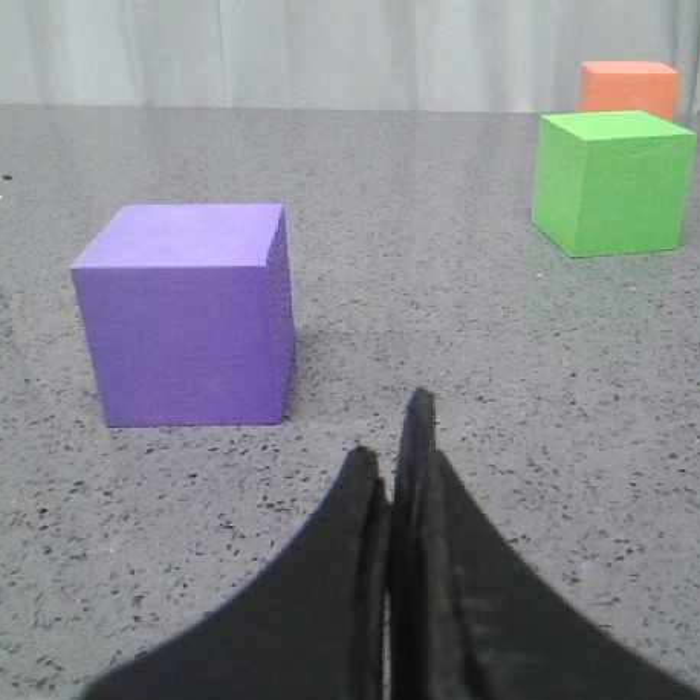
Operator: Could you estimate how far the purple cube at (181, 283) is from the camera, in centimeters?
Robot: 23.3 centimeters.
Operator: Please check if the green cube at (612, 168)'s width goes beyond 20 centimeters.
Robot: No.
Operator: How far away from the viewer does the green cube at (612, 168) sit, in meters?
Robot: 0.374 meters.
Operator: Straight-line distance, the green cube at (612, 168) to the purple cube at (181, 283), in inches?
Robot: 9.2 inches.
